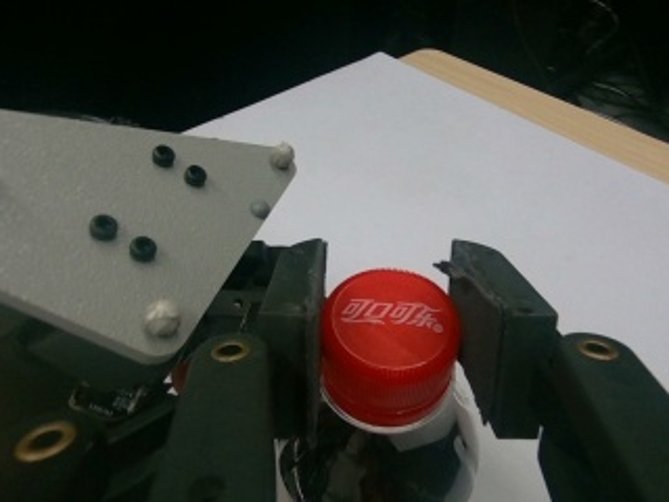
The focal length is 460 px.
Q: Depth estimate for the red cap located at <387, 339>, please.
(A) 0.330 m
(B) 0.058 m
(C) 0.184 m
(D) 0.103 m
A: D
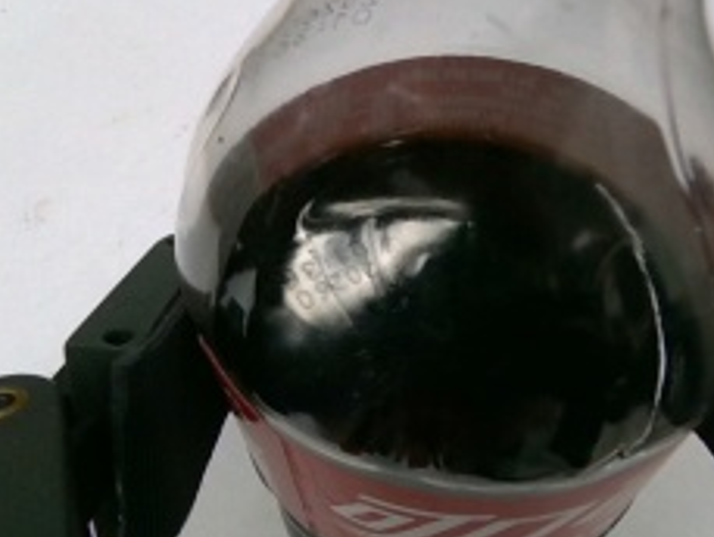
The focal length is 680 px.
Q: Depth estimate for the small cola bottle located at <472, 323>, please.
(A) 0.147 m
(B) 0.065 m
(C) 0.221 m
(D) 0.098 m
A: B
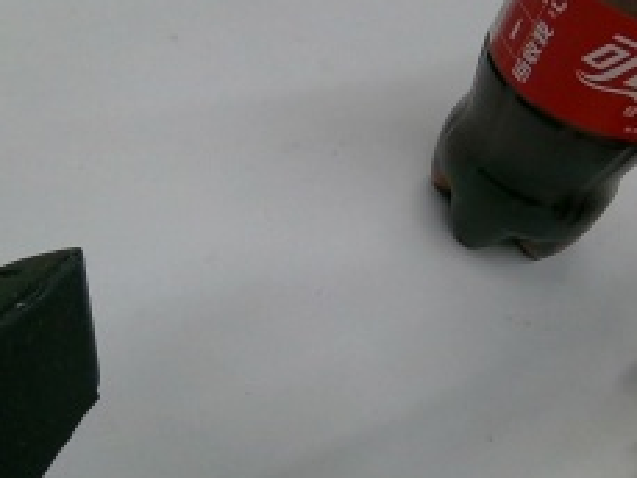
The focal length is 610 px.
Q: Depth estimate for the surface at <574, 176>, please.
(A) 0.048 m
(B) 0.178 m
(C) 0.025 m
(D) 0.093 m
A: B
